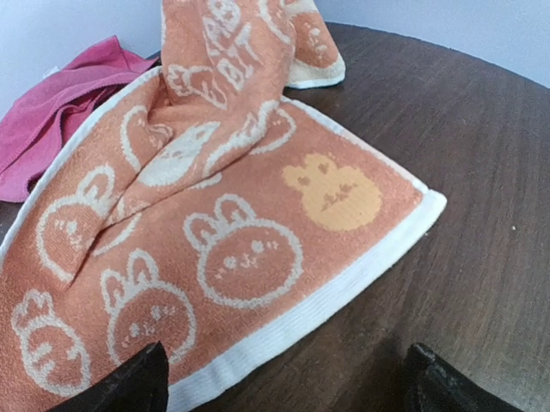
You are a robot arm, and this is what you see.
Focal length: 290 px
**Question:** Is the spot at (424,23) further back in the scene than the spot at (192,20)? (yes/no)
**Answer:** yes

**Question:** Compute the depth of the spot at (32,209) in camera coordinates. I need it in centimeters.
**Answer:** 11.8

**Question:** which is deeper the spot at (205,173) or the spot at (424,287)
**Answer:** spot at (205,173)

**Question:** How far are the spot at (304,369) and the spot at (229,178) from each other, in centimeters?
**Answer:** 11.3

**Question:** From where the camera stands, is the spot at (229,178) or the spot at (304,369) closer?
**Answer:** spot at (304,369)

